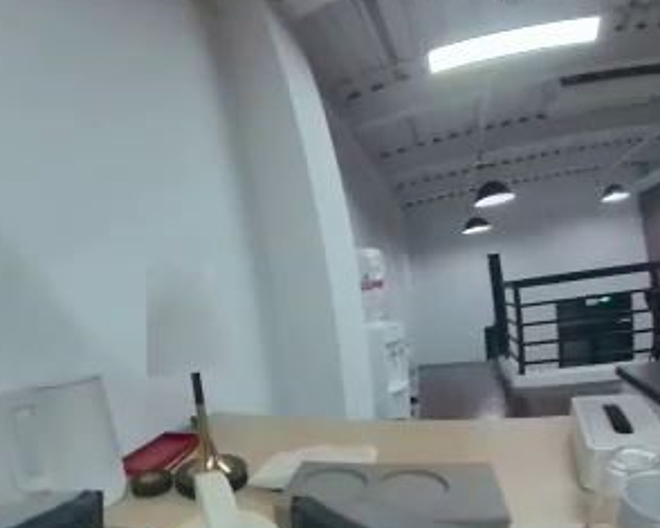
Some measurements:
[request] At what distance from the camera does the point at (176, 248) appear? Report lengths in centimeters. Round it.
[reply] approx. 86 centimeters
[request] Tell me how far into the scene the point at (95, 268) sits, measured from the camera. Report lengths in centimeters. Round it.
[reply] approx. 60 centimeters
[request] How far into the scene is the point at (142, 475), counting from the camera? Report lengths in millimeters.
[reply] approx. 431 millimeters
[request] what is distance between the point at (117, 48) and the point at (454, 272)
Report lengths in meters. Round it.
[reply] approx. 4.82 meters
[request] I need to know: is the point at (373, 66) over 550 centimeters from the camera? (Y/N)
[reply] N
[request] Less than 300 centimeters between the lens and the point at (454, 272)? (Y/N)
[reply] N
